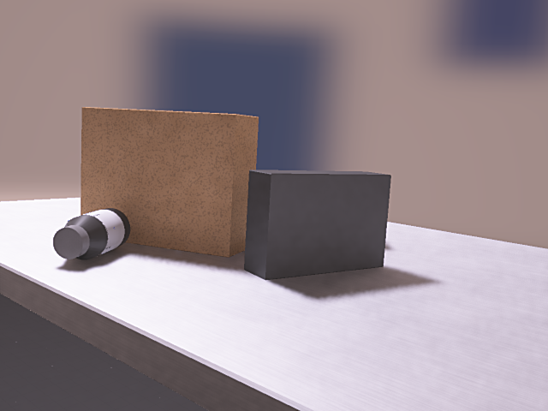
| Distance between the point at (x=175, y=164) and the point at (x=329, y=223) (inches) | 7.1 |
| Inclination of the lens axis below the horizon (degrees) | 7 |
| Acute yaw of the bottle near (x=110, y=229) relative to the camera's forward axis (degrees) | 9 |
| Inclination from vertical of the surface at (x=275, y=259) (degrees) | 0 |
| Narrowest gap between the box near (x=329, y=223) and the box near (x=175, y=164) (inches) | 2.0 |
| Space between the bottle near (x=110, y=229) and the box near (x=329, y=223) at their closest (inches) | 5.3 |
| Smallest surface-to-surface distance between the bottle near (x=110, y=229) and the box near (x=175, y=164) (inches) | 1.0 |
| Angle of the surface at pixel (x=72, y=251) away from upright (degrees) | 0 |
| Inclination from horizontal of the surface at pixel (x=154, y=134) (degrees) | 90 |
